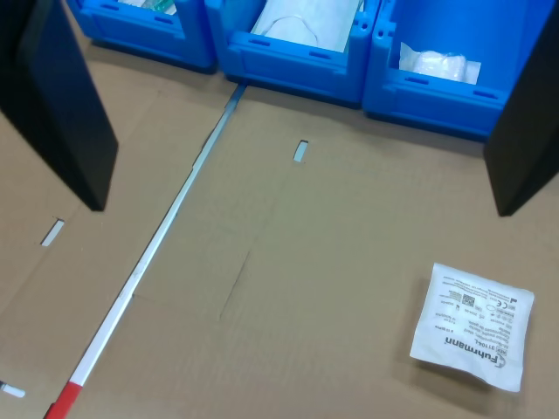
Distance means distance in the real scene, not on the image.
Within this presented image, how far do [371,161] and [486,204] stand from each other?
0.352ft

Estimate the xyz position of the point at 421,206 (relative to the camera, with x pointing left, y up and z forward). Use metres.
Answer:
(-0.122, 0.002, 0.474)

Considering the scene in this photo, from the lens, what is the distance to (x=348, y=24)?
0.568 m

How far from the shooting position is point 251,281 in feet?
1.408

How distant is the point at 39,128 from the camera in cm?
8.9

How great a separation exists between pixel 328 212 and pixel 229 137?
4.98 inches

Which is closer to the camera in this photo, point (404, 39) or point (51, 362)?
point (51, 362)

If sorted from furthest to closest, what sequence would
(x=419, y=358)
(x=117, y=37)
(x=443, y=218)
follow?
(x=117, y=37) > (x=443, y=218) > (x=419, y=358)

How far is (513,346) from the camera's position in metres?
0.374

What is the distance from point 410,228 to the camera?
46.1 cm

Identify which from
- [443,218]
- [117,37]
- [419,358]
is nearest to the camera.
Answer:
[419,358]

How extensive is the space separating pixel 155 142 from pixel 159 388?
23.3 centimetres

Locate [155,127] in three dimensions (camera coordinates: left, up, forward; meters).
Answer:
(0.122, 0.078, 0.524)

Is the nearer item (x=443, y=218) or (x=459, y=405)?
(x=459, y=405)

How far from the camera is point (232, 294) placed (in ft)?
1.386

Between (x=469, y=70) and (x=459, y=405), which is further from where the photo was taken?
(x=469, y=70)

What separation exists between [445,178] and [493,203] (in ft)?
0.152

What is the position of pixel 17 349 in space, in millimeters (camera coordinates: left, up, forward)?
(192, -103, 395)

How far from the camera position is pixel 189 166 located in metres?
0.497

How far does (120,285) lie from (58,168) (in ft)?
1.136

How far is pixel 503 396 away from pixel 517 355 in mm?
33

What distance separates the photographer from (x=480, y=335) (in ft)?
1.238

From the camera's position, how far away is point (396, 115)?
1.678 feet
